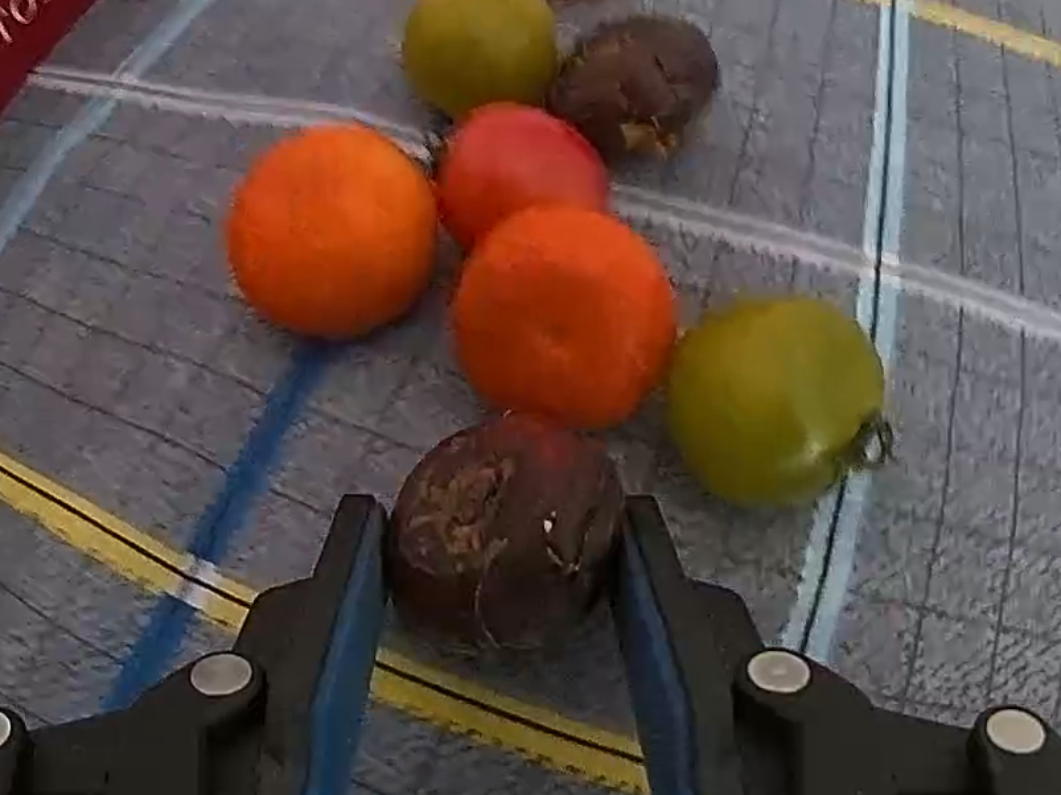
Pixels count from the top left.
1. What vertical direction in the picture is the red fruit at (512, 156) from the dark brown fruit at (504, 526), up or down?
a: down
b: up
b
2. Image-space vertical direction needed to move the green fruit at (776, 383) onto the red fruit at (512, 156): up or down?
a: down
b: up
b
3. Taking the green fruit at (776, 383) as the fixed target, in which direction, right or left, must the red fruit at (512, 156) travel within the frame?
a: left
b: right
b
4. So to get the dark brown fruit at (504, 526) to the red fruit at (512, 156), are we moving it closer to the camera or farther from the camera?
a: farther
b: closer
a
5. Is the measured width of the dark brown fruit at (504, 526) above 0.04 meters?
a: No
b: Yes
a
